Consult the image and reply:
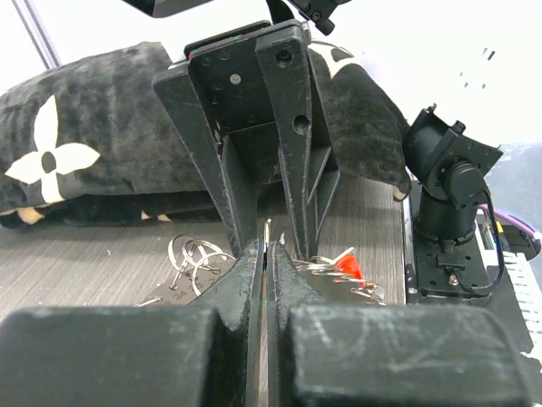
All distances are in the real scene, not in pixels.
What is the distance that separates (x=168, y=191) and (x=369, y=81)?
0.879 ft

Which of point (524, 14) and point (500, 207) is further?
point (524, 14)

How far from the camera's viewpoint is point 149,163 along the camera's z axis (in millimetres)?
434

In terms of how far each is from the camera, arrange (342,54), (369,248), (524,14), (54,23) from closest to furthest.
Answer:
(342,54) < (369,248) < (524,14) < (54,23)

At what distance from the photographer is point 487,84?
31.7 centimetres

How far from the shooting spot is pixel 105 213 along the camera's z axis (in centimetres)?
50.5

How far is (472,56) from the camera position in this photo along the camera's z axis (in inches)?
13.30

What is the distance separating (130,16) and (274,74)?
25.62 inches

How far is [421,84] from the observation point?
0.64m

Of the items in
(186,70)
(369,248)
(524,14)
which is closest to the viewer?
(186,70)

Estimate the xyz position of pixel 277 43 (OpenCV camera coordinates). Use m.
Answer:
(0.003, -0.072, 0.161)

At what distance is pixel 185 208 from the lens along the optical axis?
47.8 cm

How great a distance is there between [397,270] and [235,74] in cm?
31.3

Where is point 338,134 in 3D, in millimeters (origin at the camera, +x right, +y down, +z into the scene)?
(70, -73, 375)

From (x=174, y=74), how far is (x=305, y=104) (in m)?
0.07

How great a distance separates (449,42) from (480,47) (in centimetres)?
29.9

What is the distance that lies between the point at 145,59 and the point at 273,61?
0.37 m

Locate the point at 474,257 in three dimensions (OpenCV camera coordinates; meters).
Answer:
(0.228, 0.061, 0.397)

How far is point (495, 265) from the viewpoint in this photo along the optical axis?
39.1cm

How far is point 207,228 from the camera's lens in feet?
1.68

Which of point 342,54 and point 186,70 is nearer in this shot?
point 186,70

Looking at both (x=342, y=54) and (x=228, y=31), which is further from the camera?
(x=342, y=54)

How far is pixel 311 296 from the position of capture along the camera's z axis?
3.43 inches
